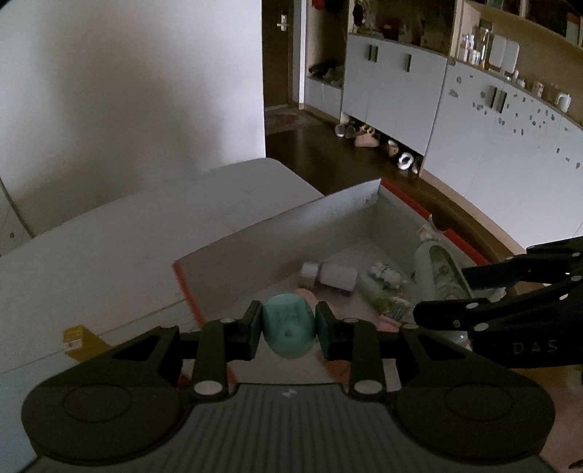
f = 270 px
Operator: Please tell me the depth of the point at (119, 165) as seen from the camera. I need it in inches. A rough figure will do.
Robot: about 39 inches
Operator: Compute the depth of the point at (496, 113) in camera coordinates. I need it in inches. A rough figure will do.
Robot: about 45 inches
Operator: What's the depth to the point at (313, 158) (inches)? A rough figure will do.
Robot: about 83 inches
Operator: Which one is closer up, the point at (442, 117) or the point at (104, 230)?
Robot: the point at (104, 230)
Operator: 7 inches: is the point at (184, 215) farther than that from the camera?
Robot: yes
